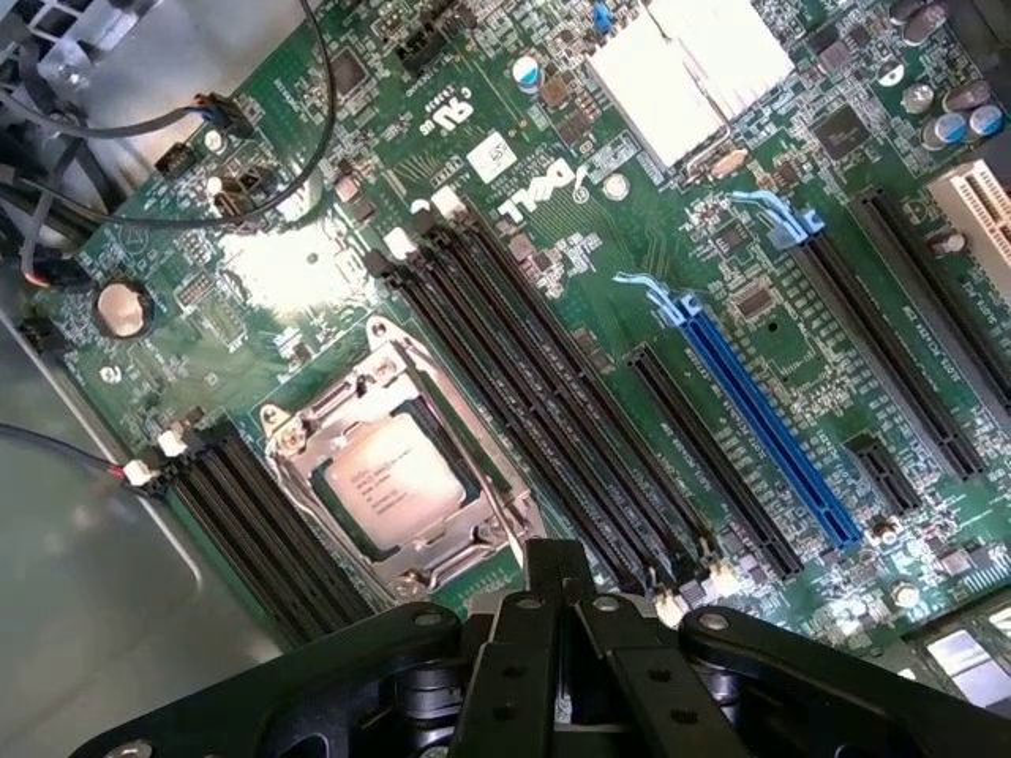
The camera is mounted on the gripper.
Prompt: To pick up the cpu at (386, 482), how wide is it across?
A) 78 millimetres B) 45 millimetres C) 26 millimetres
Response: B

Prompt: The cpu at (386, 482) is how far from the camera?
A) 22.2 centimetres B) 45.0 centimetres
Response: A

